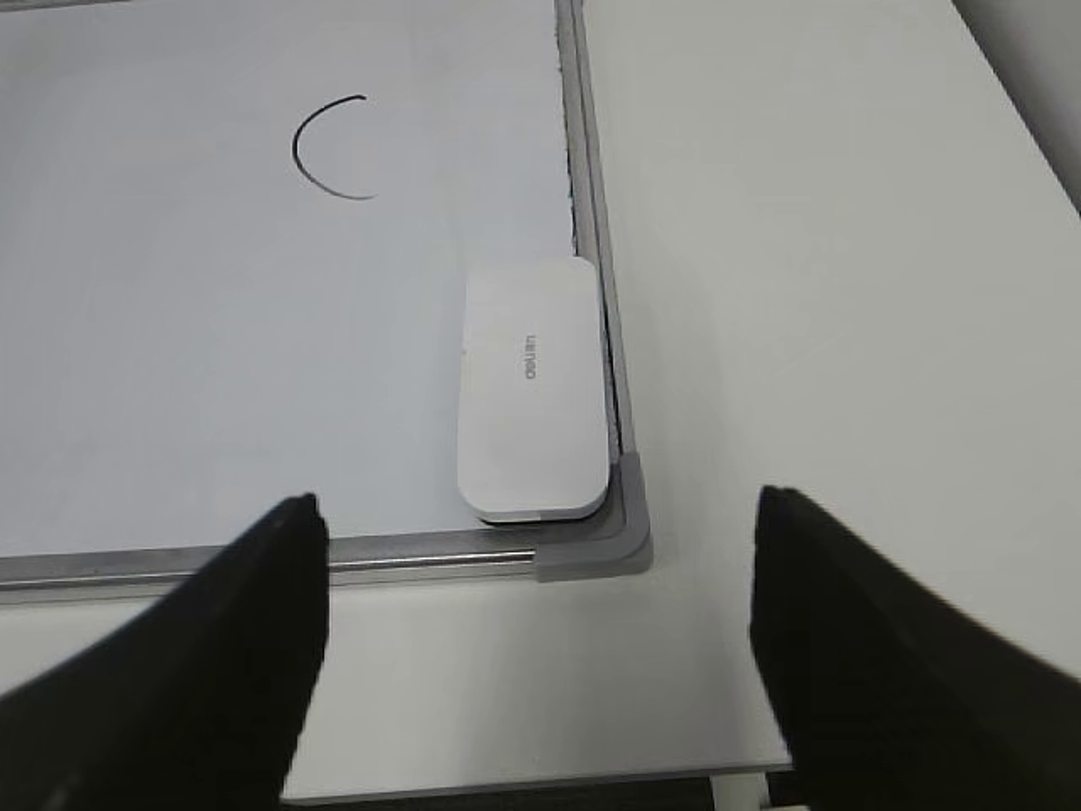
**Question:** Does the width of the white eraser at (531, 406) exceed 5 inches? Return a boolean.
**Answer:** false

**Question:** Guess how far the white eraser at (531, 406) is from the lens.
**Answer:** 13.5 inches

